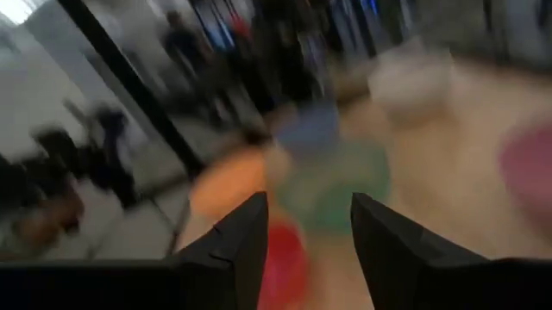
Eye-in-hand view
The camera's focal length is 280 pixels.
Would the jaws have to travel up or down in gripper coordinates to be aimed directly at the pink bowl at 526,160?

down

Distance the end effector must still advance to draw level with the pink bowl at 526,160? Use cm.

~18.2 centimetres

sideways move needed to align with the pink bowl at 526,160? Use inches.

right 10.1 inches

